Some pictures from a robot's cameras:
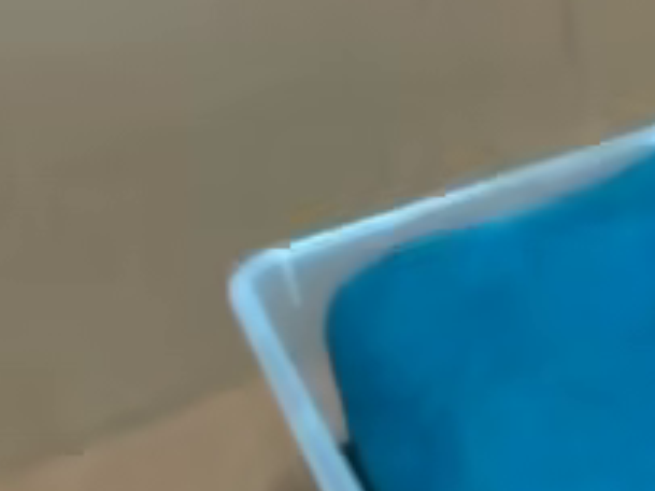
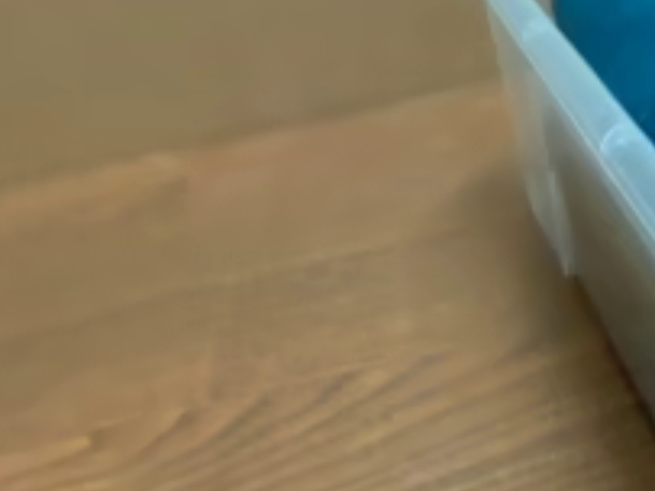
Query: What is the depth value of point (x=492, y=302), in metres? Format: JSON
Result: {"estimate_m": 0.425}
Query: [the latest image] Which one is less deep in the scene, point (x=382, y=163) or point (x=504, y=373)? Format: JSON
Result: {"estimate": "point (x=504, y=373)"}
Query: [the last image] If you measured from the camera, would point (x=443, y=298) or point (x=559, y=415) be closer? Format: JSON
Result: {"estimate": "point (x=559, y=415)"}
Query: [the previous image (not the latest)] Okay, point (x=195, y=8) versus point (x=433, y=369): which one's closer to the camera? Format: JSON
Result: {"estimate": "point (x=433, y=369)"}
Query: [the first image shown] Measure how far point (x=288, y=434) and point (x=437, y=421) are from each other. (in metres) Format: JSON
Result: {"estimate_m": 0.259}
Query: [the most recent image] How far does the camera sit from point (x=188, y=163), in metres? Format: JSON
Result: {"estimate_m": 0.602}
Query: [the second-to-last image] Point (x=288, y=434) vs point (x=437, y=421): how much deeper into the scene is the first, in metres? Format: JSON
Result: {"estimate_m": 0.247}
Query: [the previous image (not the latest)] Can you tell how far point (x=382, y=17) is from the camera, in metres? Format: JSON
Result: {"estimate_m": 0.646}
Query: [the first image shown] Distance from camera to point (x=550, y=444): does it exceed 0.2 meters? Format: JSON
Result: {"estimate": true}
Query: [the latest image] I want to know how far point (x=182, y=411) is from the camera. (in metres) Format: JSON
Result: {"estimate_m": 0.406}
